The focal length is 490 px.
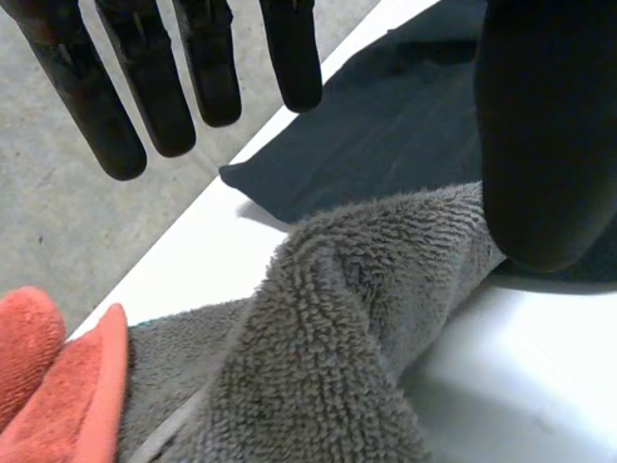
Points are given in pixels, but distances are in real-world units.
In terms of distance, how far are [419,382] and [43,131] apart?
0.52 meters

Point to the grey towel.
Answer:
(322, 349)

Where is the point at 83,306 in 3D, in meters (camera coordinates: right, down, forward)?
(-0.279, 0.093, 0.598)

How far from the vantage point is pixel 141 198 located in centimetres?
61.5

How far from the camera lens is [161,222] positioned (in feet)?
2.07

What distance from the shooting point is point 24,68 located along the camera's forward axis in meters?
0.53

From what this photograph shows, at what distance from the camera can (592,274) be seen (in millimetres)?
197

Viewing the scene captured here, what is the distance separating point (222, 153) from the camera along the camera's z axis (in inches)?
26.20

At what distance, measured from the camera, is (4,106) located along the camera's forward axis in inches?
20.47

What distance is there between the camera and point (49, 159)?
553 mm

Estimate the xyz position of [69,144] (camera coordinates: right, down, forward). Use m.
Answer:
(-0.280, -0.101, 0.562)

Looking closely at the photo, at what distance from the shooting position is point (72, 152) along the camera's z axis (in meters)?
0.56

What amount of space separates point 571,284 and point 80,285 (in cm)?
55.1
